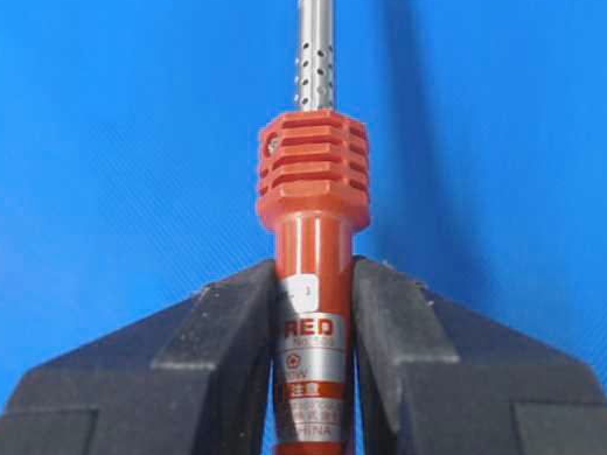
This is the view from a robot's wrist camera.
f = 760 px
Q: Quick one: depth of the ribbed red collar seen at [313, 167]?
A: Approximately 0.153 m.
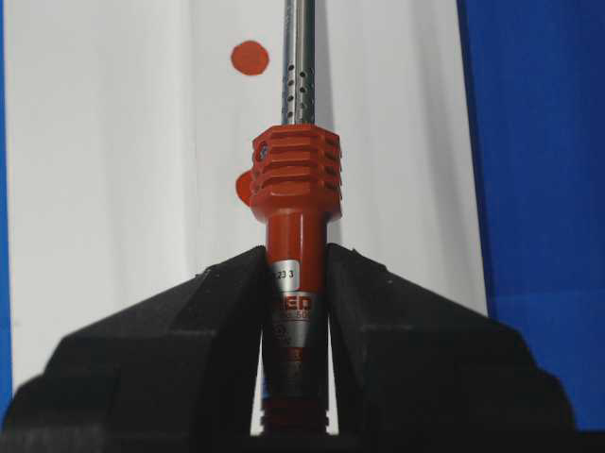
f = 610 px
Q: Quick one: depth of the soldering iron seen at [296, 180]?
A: Approximately 0.154 m.
